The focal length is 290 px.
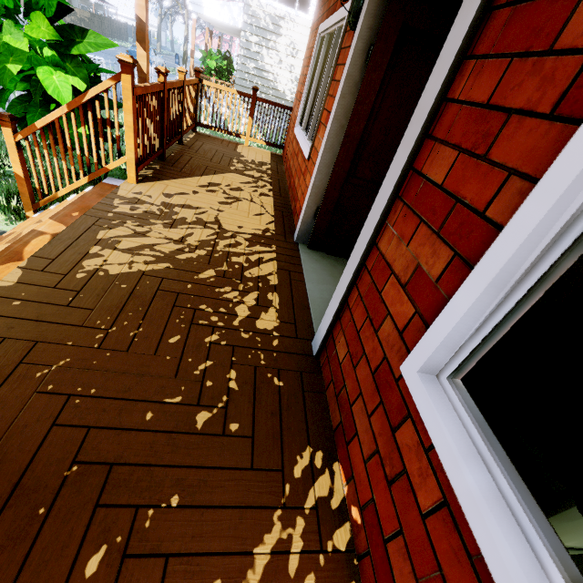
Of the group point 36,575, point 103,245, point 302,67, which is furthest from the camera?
point 302,67

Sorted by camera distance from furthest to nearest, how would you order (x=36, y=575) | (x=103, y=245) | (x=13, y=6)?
(x=13, y=6)
(x=103, y=245)
(x=36, y=575)

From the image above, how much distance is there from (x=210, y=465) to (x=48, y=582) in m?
0.56

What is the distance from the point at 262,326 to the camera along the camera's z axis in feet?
6.71

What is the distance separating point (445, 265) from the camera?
3.11 feet

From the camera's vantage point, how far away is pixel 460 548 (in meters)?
0.73

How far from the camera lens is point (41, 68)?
2779mm

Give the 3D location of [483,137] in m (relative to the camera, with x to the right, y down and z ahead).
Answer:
(0.58, -0.47, 0.88)

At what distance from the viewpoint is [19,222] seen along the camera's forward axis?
3.46m

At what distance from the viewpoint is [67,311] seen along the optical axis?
5.61 ft

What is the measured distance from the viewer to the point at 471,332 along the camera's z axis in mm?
809

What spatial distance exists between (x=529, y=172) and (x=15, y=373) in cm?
209

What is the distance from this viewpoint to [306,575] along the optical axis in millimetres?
1074

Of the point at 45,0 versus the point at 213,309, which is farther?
the point at 45,0

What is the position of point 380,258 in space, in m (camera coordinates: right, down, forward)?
(0.42, -0.16, 1.38)

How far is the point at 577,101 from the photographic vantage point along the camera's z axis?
640 mm

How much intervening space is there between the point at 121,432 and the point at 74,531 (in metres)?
0.35

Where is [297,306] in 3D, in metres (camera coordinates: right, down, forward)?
(0.05, 0.12, 2.33)

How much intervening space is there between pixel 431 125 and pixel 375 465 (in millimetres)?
1350

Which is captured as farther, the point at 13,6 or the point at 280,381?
the point at 13,6

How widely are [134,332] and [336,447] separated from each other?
1307 mm

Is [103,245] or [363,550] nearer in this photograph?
[363,550]

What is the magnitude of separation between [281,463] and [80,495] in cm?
79
